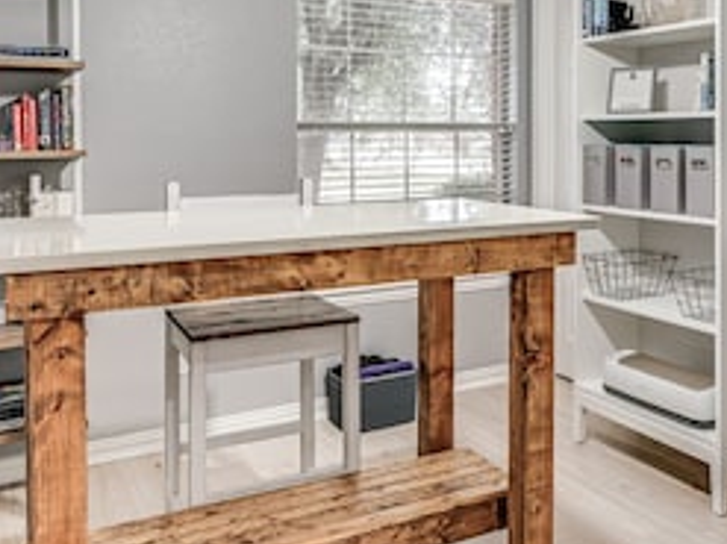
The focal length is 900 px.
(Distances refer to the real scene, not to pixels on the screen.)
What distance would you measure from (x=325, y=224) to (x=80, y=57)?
6.56ft

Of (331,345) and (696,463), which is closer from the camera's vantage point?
(331,345)

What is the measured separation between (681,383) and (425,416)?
43.4 inches

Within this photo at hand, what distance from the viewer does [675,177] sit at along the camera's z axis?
11.0 feet

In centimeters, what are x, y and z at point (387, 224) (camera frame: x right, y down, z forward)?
(6, -12, 215)

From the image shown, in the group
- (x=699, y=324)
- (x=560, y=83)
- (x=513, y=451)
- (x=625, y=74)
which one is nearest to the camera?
(x=513, y=451)

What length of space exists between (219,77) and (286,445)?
1.61m

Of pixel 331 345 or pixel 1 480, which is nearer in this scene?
pixel 331 345

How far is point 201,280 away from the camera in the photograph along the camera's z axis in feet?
6.35

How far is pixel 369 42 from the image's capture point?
14.3 ft

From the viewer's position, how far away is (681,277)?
3.65 m

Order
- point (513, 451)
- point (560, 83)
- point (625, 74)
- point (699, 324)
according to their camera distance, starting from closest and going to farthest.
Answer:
point (513, 451) → point (699, 324) → point (625, 74) → point (560, 83)

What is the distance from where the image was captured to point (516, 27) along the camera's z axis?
4678 millimetres

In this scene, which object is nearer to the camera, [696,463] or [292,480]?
[292,480]

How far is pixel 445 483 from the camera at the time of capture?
98.8 inches

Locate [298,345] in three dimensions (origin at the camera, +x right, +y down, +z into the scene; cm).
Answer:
(-16, 18, 251)

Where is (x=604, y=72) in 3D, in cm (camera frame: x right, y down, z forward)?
(108, -89, 383)

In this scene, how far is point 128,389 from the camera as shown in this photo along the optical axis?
13.3 ft

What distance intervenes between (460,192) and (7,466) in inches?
91.7

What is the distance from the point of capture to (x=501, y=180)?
4.80 meters

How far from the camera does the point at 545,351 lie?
7.75 ft

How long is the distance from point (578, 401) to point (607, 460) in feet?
0.92

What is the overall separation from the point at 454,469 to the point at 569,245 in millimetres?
723
